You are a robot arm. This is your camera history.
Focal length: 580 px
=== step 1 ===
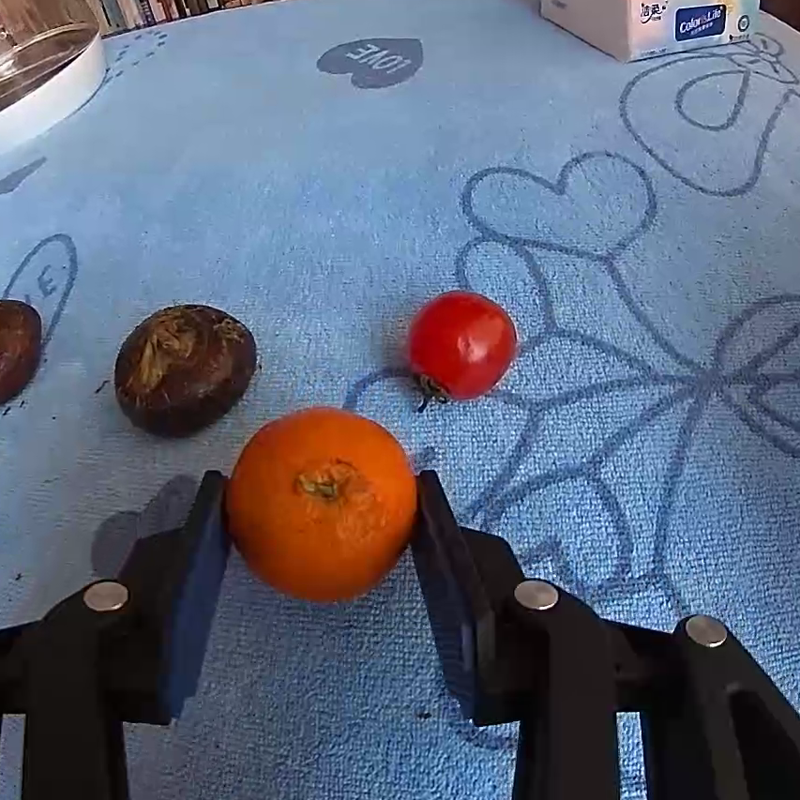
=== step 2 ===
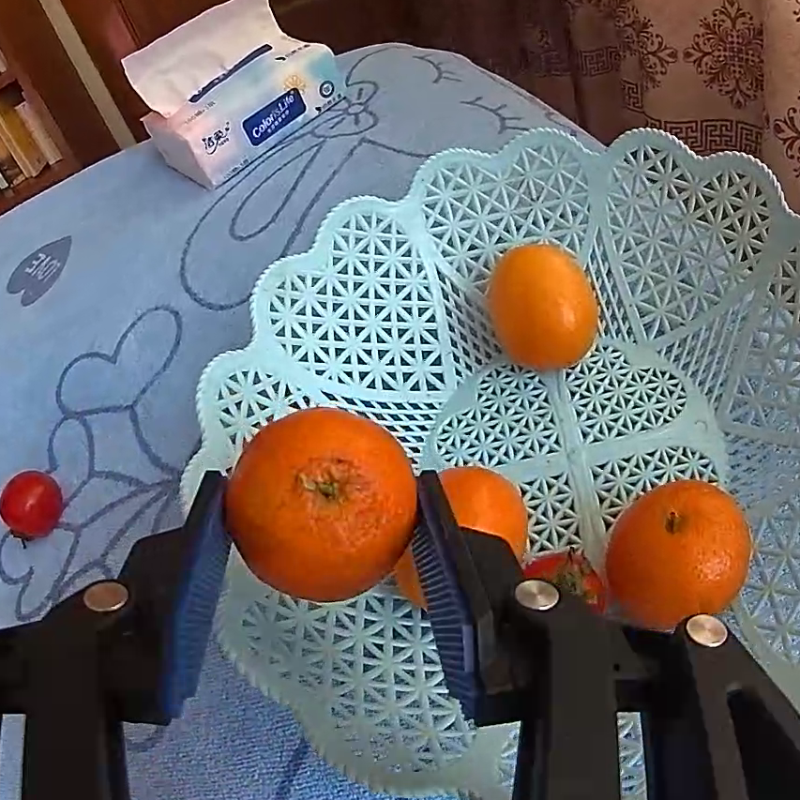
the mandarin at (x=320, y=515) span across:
3.6 centimetres.
